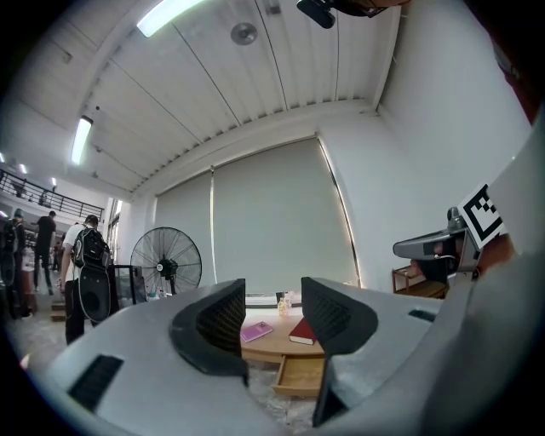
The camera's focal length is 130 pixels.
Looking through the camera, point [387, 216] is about 1.07 meters away.
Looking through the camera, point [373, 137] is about 1.28 meters away.
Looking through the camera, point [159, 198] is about 2.31 meters away.
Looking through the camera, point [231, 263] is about 1.58 meters away.
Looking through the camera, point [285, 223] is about 1.53 meters away.
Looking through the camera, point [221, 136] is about 1.76 meters away.
